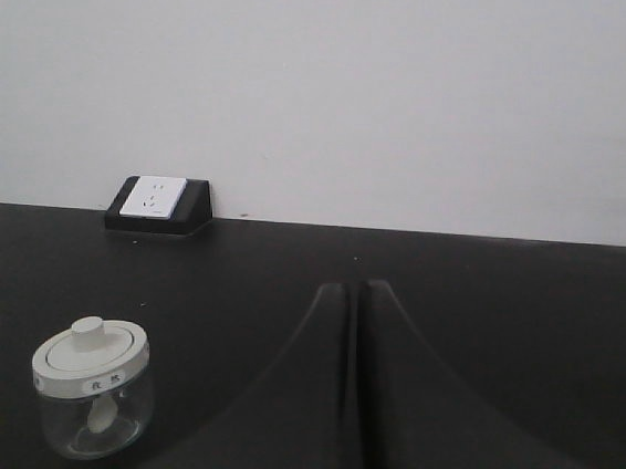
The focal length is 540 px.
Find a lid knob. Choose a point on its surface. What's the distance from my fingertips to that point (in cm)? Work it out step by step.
Where the fingertips would meet: at (358, 320), depth ~ 12.0 cm
Lid knob: at (86, 330), depth ~ 40.8 cm
Ahead = object depth - fingertip depth = 40.8 - 12.0 = 28.8 cm
Right of the fingertips ~ -20.5 cm
Down from the fingertips ~ 7.9 cm
Total distance = sqrt(ahead**2 + right**2 + down**2) = sqrt(28.8**2 + (-20.5)**2 + 7.9**2) = 36.2 cm
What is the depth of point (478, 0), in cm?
76.5
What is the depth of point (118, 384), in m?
0.40
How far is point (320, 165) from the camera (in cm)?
88.1
